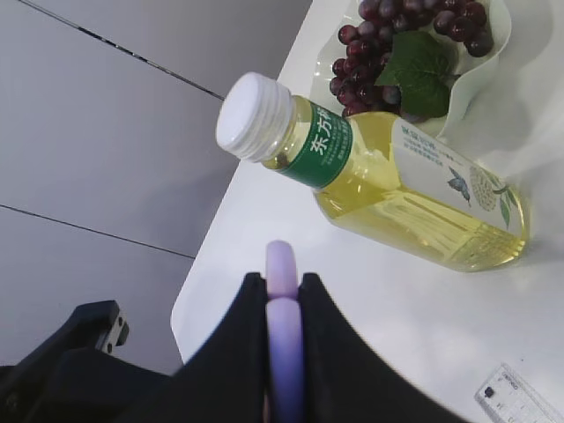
The spot at pixel (221, 208) to the spot at pixel (14, 48), how far (m)? A rough figure will do.

0.52 m

What is the depth value of the spot at pixel (221, 208) (m)? A rough figure will do.

0.72 m

Which one is closer up, the spot at pixel (14, 48) or the spot at pixel (504, 398)?

the spot at pixel (504, 398)

Between the spot at pixel (337, 181) and the spot at pixel (504, 398), what's the distance (m)? A rough figure will do.

0.17 m

In this picture, how far from the camera is the spot at pixel (420, 52) (m)? A rough figure will do.

0.35 m

